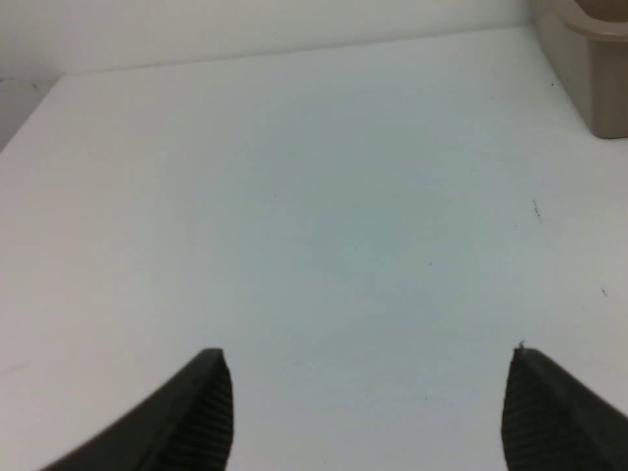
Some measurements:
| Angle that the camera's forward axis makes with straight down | 49 deg |
